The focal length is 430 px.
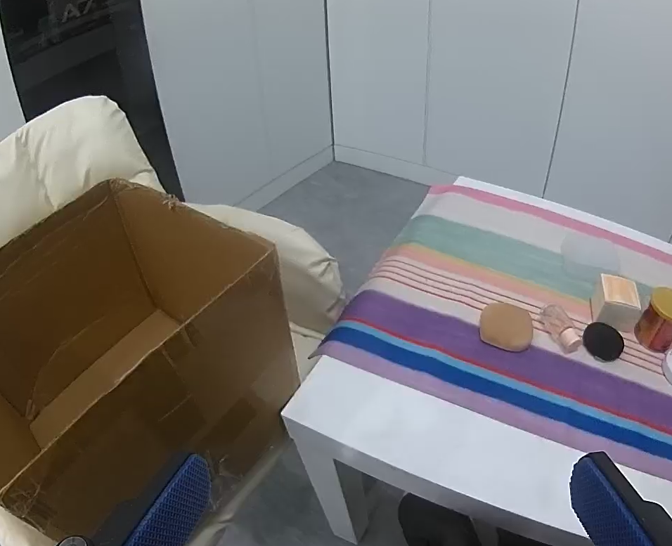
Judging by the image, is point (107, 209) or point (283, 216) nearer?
point (107, 209)

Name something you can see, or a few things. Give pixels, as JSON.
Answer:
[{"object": "cream padded chair", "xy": [5, 187]}]

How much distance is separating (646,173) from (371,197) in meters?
0.972

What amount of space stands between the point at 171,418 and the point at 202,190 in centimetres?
117.4

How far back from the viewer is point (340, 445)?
1.261 feet

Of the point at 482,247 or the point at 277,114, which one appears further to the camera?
the point at 277,114

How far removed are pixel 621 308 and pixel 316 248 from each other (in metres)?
0.372

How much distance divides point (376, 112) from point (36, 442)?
1526 millimetres

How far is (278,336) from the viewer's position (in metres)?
0.368

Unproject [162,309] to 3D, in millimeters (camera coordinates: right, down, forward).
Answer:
(-250, 46, 584)

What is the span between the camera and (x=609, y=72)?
971mm

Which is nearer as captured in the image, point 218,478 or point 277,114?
point 218,478

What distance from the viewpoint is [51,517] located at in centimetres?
20.3

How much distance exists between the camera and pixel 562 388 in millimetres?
394

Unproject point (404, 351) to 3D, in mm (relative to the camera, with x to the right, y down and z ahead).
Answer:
(73, 84, 453)

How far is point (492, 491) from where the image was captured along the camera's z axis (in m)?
0.323

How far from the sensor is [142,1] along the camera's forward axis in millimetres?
889

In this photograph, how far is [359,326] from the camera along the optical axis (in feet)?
1.593
